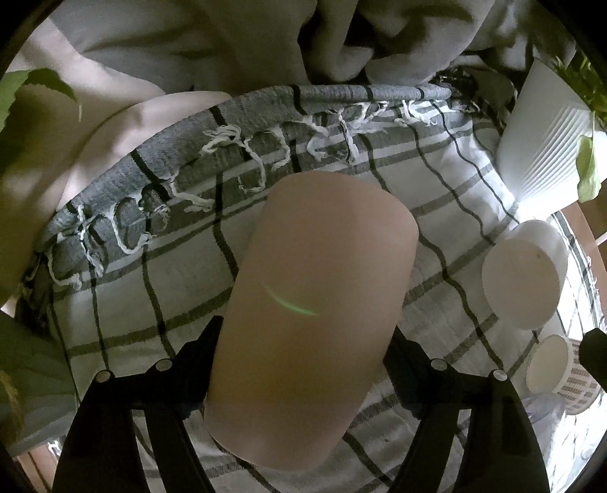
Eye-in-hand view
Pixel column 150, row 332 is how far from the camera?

Close to 121 mm.

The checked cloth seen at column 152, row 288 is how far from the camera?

Close to 132 mm.

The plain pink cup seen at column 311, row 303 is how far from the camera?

Close to 68 mm.

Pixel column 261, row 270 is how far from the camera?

Close to 76 mm.

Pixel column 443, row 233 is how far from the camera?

Close to 150 mm.

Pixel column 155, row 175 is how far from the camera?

Close to 127 mm.

